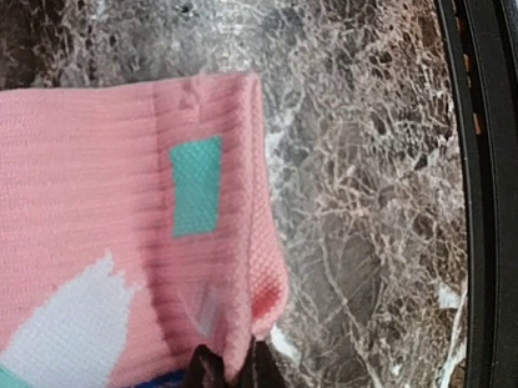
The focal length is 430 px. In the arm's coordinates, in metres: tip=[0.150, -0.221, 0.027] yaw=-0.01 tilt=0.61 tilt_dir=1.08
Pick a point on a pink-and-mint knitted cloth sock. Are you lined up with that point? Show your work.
Pink-and-mint knitted cloth sock: pixel (43, 246)
Spot straight below the gripper: (212, 335)
Error right in the image: about -0.042 m
Error up in the image: about 0.029 m
Image right, in the arm's axes = (cos(yaw), sin(yaw)) = (cos(-0.01), sin(-0.01)) = (1.000, -0.010)
Image up, in the arm's axes = (-sin(yaw), cos(yaw)) = (0.010, 1.000)
Move = error right * image right + error up * image up = -0.042 * (1.000, -0.010) + 0.029 * (0.010, 1.000) = (-0.042, 0.029) m
Target = tip + move = (0.150, -0.221) + (-0.042, 0.029) = (0.108, -0.192) m
Distance to move = sqrt((-0.042)^2 + 0.029^2) = 0.051 m
Lined up (within 0.02 m)? 0.051 >= 0.02, so no
